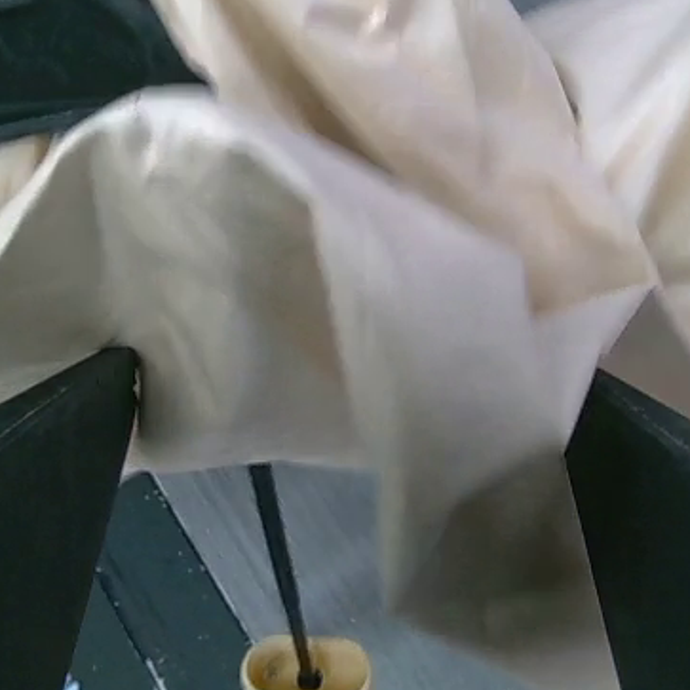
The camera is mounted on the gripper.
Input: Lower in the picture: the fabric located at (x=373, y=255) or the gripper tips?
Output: The gripper tips are lower in the picture.
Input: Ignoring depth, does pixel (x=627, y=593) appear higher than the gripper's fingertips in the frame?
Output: No.
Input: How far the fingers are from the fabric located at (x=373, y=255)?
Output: The distance separating the fabric located at (x=373, y=255) from the fingertips is 0.063 meters.
